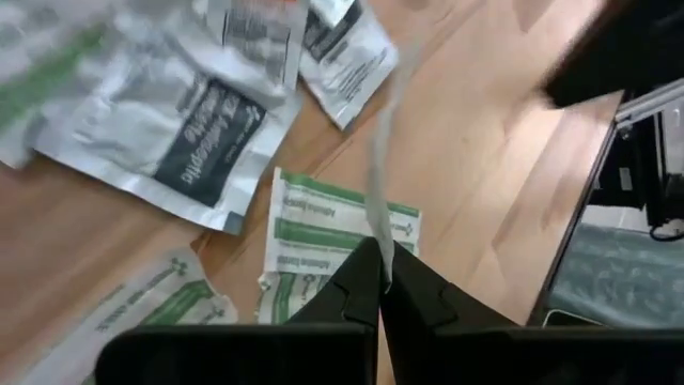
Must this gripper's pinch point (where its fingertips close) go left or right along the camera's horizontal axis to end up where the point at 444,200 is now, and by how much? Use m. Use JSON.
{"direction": "right", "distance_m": 0.044}

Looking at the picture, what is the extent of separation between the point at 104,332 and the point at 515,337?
0.10 m

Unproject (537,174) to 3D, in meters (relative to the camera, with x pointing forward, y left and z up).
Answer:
(0.272, -0.152, 0.016)

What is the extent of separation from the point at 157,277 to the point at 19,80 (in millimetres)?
56

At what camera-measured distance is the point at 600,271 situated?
7.308ft

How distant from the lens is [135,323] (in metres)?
0.09

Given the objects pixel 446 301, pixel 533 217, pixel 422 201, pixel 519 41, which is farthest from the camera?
pixel 533 217

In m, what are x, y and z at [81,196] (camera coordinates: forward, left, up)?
(0.085, 0.065, 0.000)

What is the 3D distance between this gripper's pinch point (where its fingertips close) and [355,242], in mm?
35

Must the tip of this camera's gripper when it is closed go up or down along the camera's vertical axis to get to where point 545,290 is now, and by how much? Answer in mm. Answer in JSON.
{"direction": "down", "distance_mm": 63}

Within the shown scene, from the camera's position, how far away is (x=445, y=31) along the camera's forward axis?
18.2 centimetres

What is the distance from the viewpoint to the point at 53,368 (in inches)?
3.24

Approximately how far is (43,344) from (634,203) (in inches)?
28.65

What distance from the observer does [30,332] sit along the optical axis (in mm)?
80

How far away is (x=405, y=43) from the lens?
0.16m

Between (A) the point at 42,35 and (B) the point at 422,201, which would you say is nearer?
(A) the point at 42,35

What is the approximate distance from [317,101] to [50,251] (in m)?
0.09

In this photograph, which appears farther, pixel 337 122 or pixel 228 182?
pixel 337 122

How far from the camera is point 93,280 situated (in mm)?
87

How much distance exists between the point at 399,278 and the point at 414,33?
0.13 metres

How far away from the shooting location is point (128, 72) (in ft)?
0.29

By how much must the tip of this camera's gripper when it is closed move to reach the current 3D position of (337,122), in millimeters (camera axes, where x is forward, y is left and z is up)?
(25, 13, 47)

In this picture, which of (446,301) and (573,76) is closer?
(446,301)

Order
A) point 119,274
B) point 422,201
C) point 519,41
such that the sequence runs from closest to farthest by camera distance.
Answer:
point 119,274 → point 422,201 → point 519,41

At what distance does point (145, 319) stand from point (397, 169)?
0.11 meters

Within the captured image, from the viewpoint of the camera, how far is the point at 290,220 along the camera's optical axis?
4.77 inches

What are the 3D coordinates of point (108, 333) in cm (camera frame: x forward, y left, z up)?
(8.9, 6.1, -3.6)
